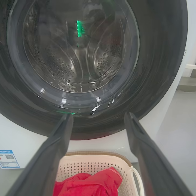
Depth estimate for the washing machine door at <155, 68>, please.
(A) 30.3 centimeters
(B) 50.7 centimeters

(A) 30.3 centimeters

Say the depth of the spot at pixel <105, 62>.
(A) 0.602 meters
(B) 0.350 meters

(B) 0.350 meters

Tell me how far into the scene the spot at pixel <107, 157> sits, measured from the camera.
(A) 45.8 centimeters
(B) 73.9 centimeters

(A) 45.8 centimeters

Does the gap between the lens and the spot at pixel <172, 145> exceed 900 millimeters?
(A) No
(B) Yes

(A) No

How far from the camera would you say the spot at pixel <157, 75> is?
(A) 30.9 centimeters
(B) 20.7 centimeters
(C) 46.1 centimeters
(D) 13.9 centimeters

(A) 30.9 centimeters

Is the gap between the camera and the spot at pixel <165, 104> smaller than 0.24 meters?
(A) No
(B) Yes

(A) No

